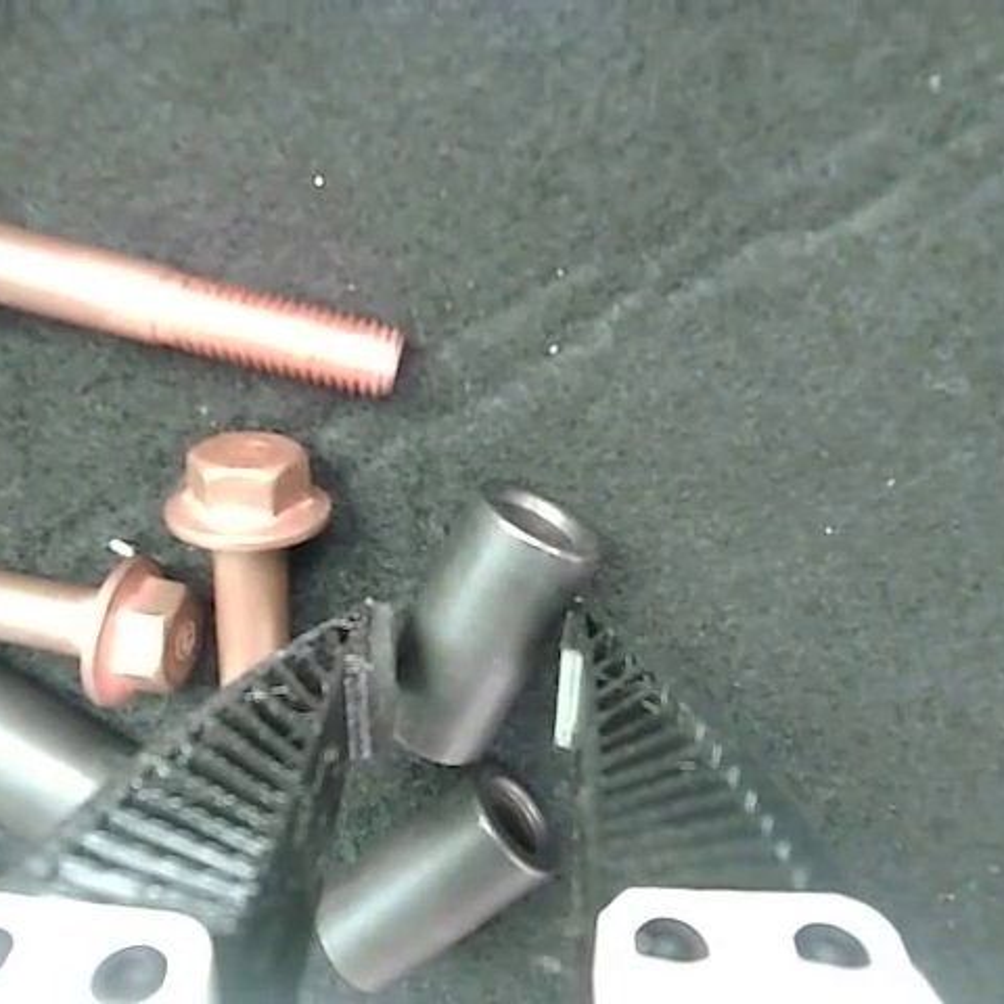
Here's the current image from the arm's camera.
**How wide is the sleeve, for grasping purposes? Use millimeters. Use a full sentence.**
The breadth of the sleeve is about 19 millimeters.

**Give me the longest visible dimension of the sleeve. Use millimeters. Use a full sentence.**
End to end, the sleeve spans about 42 millimeters.

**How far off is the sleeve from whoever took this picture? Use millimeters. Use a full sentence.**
The depth of the sleeve is 134 millimeters.

